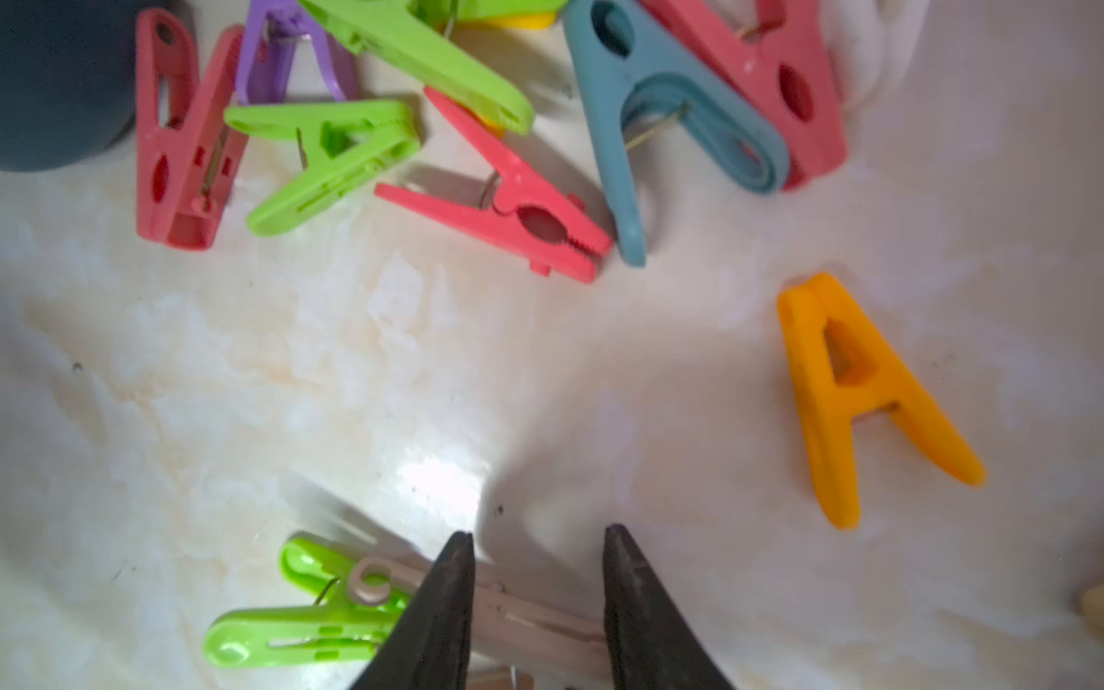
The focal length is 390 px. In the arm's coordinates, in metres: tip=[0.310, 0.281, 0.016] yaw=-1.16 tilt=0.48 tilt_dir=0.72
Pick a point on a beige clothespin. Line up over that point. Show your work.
Beige clothespin: at (537, 619)
Going straight down, the gripper lands at: (547, 545)
Error right in the image ≈ -0.002 m
Error up in the image ≈ -0.017 m
Image right, in the arm's axes = (cos(yaw), sin(yaw)) = (cos(-1.16), sin(-1.16)) = (0.399, -0.917)
Image up, in the arm's axes = (-sin(yaw), cos(yaw)) = (0.917, 0.399)
Move = error right × image right + error up × image up = -0.002 × (0.399, -0.917) + (-0.017) × (0.917, 0.399) = (-0.016, -0.005) m
Goal = tip + move = (0.310, 0.281) + (-0.016, -0.005) = (0.294, 0.276) m
Distance to move = √((-0.016)² + (-0.005)²) = 0.017 m
Lined up before the move (within 0.02 m)? 0.017 < 0.02, so yes
